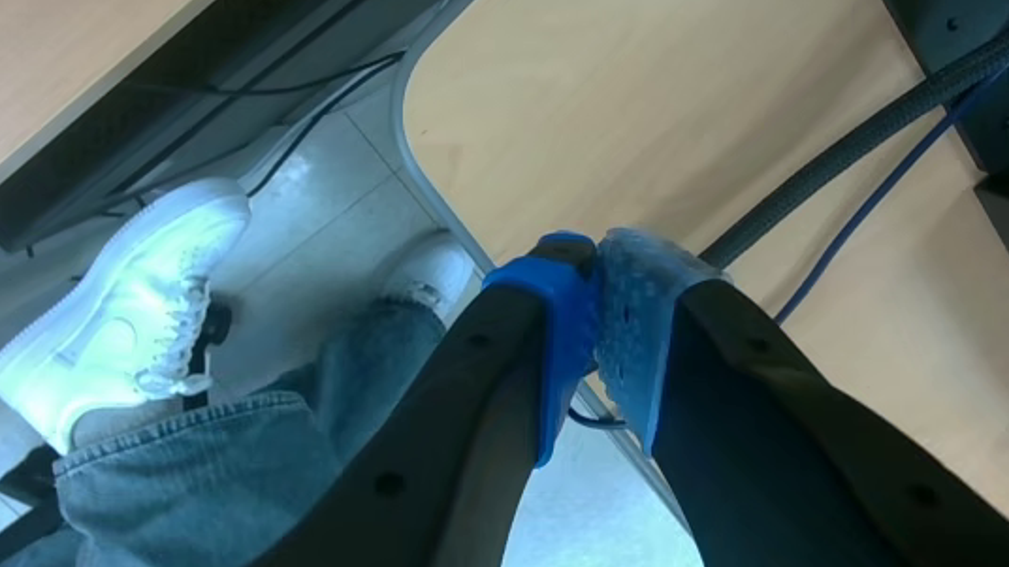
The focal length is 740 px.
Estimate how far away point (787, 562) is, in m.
0.079
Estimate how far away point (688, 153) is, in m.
0.381
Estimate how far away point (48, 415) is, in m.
0.665
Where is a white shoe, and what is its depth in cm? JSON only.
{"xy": [112, 347], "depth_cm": 65.8}
